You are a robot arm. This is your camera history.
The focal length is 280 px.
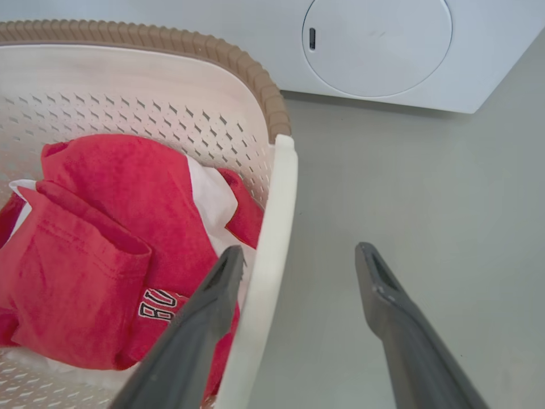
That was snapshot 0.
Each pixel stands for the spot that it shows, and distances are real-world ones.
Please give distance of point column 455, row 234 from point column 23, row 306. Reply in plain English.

Between point column 455, row 234 and point column 23, row 306, the distance is 33.6 cm.

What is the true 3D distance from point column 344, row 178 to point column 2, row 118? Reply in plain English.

The 3D distance between point column 344, row 178 and point column 2, row 118 comes to 28.5 cm.

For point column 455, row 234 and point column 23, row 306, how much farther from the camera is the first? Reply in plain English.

Point column 455, row 234 is farther from the camera than point column 23, row 306 by 5.3 cm.

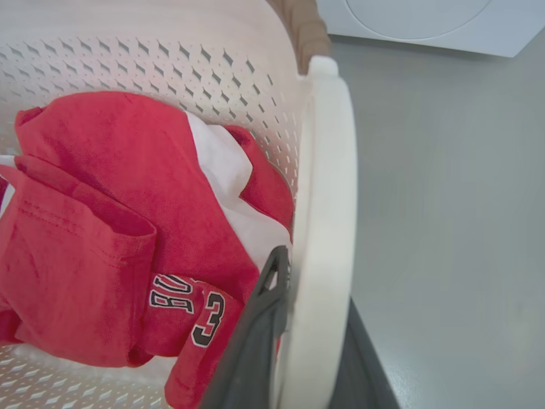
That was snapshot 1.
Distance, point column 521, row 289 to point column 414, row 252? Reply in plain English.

From point column 521, row 289 to point column 414, row 252 it is 9.5 cm.

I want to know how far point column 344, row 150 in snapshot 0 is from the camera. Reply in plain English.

The camera is separated from point column 344, row 150 in snapshot 0 by 28.8 cm.

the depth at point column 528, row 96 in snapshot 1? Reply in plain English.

Point column 528, row 96 in snapshot 1 sits 24.9 cm from the camera.

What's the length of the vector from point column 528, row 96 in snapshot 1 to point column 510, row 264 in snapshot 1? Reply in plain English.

The vector from point column 528, row 96 in snapshot 1 to point column 510, row 264 in snapshot 1 has a length of 16.1 cm.

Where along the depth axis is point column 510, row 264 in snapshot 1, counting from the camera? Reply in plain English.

Point column 510, row 264 in snapshot 1 lies at roughly 22.6 cm from the camera.

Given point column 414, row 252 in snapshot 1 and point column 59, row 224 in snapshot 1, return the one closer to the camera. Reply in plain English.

Checking point column 414, row 252 in snapshot 1 against point column 59, row 224 in snapshot 1, the one with less depth is point column 59, row 224 in snapshot 1.

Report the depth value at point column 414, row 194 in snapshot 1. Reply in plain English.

Point column 414, row 194 in snapshot 1 lies at roughly 25.8 cm from the camera.

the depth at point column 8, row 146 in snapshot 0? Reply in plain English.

The estimated depth of point column 8, row 146 in snapshot 0 from the camera is 24.1 cm.

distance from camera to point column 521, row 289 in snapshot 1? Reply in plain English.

The camera sees point column 521, row 289 in snapshot 1 at a depth of 22.0 cm.

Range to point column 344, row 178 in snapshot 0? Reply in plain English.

The range from the camera to point column 344, row 178 in snapshot 0 is 27.7 cm.

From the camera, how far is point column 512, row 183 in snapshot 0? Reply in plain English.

The distance between the lens and point column 512, row 183 in snapshot 0 is 24.7 cm.

